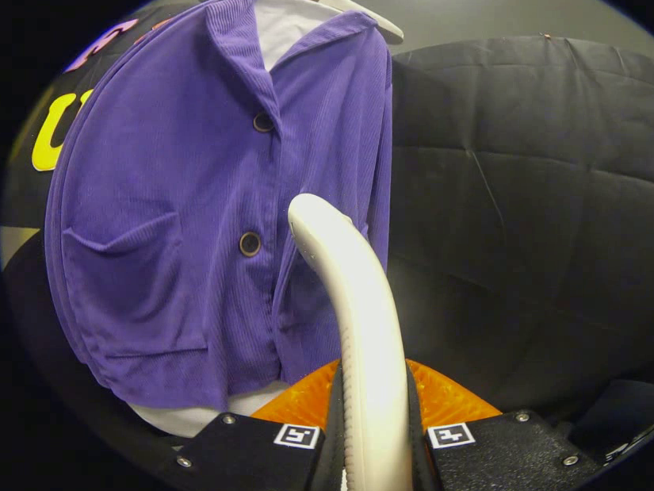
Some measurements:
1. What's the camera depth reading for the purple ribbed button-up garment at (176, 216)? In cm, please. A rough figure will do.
20
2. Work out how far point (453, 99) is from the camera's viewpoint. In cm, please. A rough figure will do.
61
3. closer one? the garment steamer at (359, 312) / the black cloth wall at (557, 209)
garment steamer
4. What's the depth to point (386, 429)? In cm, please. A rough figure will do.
8
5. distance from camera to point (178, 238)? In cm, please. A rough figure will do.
20
